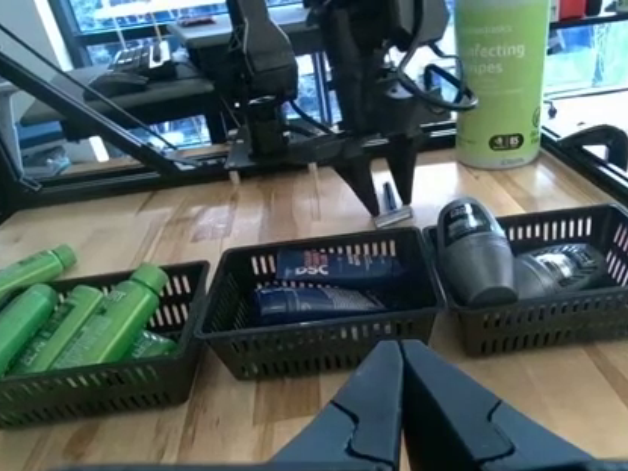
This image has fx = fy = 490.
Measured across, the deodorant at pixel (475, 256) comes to 4.6 centimetres.
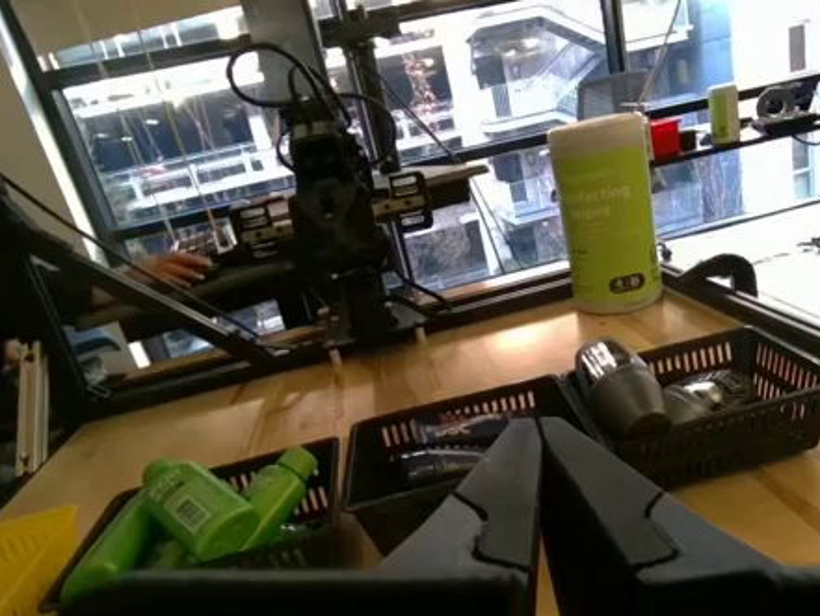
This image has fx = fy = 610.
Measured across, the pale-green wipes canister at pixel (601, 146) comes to 9.6 centimetres.
